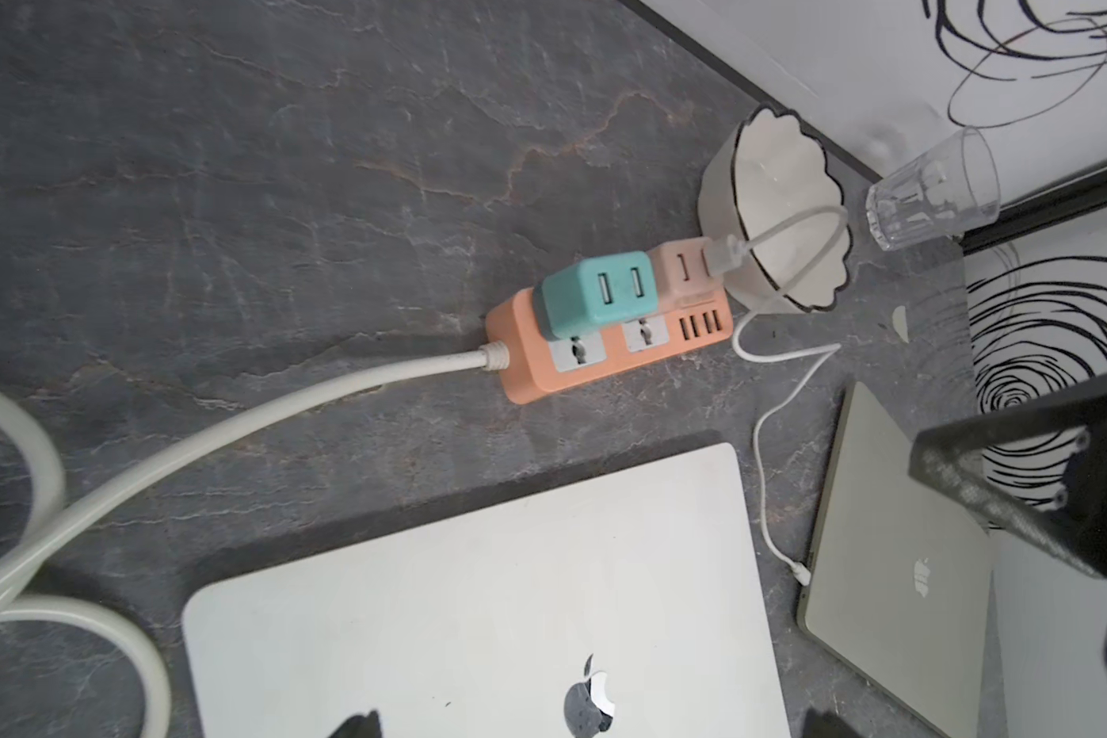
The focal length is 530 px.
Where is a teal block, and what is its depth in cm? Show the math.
Pixel: (601, 293)
Edge pixels: (545, 310), (654, 275)
Size in pixels = √((654 - 545)² + (310 - 275)²) = 114 px
Physical size ≈ 5.1 cm
Depth = focal length × physical size / size in pixels = 530 × 5.1 / 114 = 23.7 cm
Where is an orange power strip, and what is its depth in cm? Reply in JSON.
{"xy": [548, 365], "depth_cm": 26.0}
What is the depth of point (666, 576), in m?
0.311
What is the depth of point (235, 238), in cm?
21.6
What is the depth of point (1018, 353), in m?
0.667
